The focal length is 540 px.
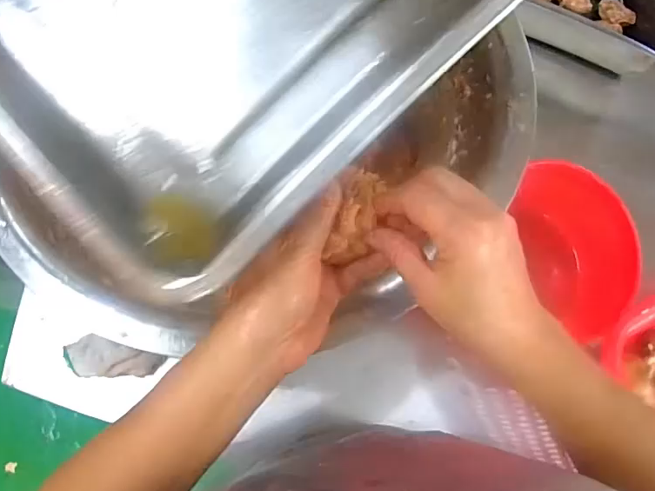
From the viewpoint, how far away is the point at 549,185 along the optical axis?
1.797 ft

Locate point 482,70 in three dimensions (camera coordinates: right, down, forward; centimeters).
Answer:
(15.2, -17.4, 49.2)

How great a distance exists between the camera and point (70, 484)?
0.874ft

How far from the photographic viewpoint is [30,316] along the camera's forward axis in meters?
0.533

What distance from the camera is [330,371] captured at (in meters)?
0.567

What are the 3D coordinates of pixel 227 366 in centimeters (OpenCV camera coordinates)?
(-5.5, 6.6, 28.5)

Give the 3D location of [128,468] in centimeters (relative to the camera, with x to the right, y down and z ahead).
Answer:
(-11.5, 12.7, 27.3)

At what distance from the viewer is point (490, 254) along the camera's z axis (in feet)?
0.908

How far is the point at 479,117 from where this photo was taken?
490 mm

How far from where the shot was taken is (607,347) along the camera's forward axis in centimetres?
43.7

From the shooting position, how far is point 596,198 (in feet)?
1.764

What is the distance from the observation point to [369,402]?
0.555 m

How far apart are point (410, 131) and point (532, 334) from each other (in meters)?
0.355
